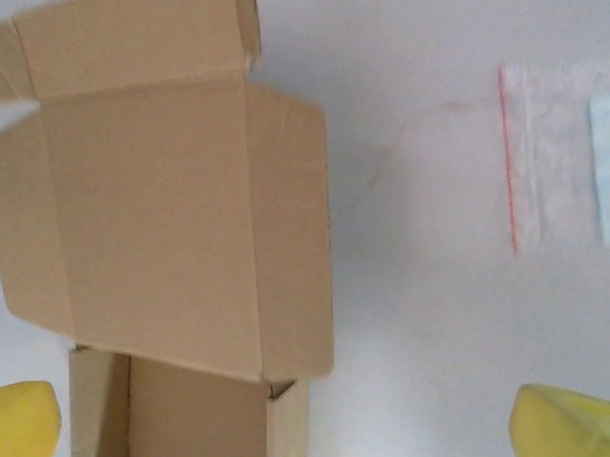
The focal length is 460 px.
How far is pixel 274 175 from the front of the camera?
203mm

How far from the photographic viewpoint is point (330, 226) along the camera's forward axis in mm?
269

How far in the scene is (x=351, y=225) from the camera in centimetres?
26.4

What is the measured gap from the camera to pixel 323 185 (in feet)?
0.612

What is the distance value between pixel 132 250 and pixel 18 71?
0.395 feet

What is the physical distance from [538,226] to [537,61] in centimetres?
7.9

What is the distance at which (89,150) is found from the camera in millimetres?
249

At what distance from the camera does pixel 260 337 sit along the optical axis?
22.2 centimetres

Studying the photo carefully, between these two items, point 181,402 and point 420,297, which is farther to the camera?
point 181,402

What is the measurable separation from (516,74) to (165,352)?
23.5cm

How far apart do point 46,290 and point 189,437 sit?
14.0 centimetres

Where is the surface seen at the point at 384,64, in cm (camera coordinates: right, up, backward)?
(4.3, 8.9, -25.5)

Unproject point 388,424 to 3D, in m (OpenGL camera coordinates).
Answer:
(0.047, -0.111, -0.258)

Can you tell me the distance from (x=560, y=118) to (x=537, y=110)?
11 mm

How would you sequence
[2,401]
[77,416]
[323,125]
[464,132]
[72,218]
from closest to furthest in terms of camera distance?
[2,401] → [323,125] → [464,132] → [72,218] → [77,416]

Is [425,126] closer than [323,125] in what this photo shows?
No

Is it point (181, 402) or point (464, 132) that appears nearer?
point (464, 132)

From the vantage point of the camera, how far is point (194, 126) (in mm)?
219

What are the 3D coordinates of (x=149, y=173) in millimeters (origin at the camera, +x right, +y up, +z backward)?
(-81, 29, -235)

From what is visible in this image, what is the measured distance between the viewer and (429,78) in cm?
24.5

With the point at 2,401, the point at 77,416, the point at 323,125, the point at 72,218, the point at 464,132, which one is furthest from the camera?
the point at 77,416

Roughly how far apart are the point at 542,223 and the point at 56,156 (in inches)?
10.36

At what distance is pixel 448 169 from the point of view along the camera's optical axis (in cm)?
24.2
